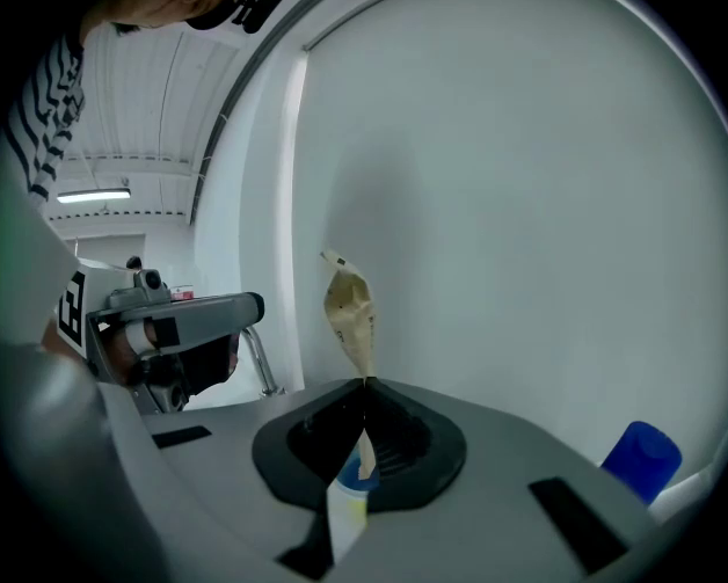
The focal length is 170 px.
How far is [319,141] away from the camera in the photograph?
1.436 ft

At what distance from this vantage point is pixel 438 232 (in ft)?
0.941

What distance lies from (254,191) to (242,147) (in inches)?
8.39

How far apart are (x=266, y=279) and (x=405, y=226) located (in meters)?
0.411

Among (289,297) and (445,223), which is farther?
(289,297)

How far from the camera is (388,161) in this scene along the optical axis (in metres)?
0.323

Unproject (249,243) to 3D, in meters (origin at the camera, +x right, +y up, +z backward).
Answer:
(-0.324, 0.134, -0.437)

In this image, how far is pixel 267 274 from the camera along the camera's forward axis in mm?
482

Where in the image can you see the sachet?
(348,312)

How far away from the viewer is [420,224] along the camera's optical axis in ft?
0.999

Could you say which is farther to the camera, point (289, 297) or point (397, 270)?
point (289, 297)

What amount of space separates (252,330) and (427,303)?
0.297 m

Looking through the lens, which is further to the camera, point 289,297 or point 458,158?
point 289,297

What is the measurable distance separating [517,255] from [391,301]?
0.243 m

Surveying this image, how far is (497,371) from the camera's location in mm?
247

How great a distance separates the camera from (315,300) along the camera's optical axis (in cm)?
47.9

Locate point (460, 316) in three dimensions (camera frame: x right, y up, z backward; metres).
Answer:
(0.169, -0.045, -0.281)

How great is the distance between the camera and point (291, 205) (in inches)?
20.70
